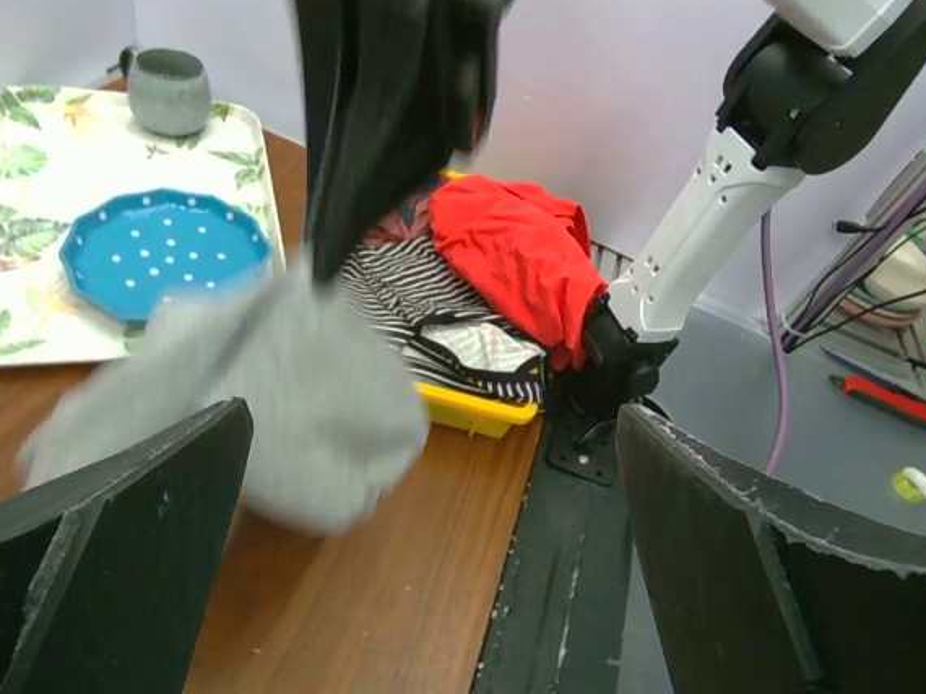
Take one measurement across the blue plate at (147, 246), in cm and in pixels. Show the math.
Physical size ≈ 19.1 cm
Edges: (72, 287), (239, 210)
Size in pixels = √((239 - 72)² + (287 - 210)²) = 184 px
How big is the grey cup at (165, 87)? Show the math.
Physical size ≈ 11.0 cm
Edges: (165, 49), (165, 135)
Size in pixels = 135 - 49 = 86 px
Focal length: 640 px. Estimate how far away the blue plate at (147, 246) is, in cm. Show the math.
Distance = focal length · physical size / size in pixels = 640 · 19.1 / 184 = 66.4 cm
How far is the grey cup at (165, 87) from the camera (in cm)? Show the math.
Distance = focal length · physical size / size in pixels = 640 · 11.0 / 86 = 81.9 cm
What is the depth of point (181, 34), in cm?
91.3
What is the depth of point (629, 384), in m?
0.608
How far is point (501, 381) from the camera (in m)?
0.608
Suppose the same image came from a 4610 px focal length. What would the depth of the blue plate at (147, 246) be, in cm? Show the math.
Distance = focal length · physical size / size in pixels = 4610 · 19.1 / 184 = 478.5 cm
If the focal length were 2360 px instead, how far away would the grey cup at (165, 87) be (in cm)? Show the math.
Distance = focal length · physical size / size in pixels = 2360 · 11.0 / 86 = 301.9 cm
